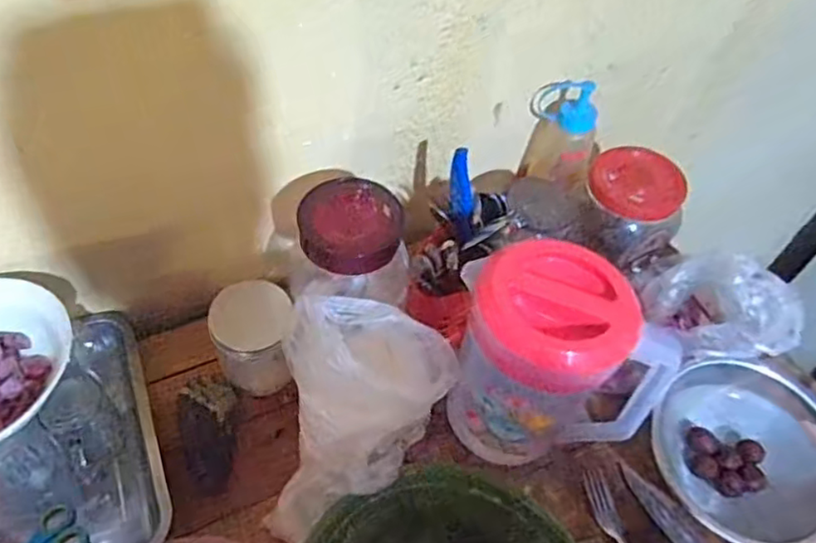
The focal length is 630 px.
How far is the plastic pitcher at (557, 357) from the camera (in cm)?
57.5
